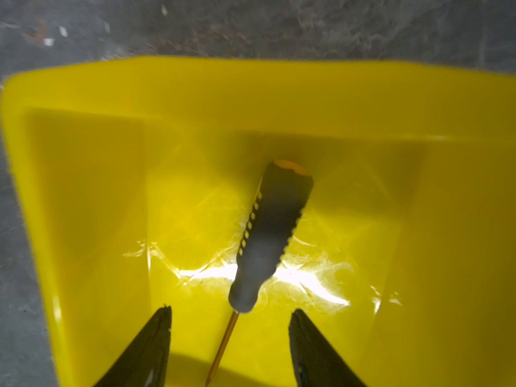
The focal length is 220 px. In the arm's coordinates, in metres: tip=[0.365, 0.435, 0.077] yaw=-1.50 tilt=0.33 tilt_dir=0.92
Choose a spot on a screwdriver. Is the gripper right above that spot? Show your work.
Screwdriver: at (266, 248)
Going straight down, the gripper lands at: (245, 270)
Error right in the picture ≈ 0.012 m
Error up in the picture ≈ 0.015 m
Picture right, in the arm's axes = (cos(yaw), sin(yaw)) = (cos(-1.50), sin(-1.50)) = (0.071, -0.997)
Picture up, in the arm's axes = (-sin(yaw), cos(yaw)) = (0.997, 0.071)
Move = error right × picture right + error up × picture up = 0.012 × (0.071, -0.997) + 0.015 × (0.997, 0.071) = (0.016, -0.011) m
Goal = tip + move = (0.365, 0.435) + (0.016, -0.011) = (0.381, 0.424) m
Distance to move = √(0.016² + (-0.011)²) = 0.019 m
Lined up (within 0.02 m)? 0.019 < 0.02, so yes
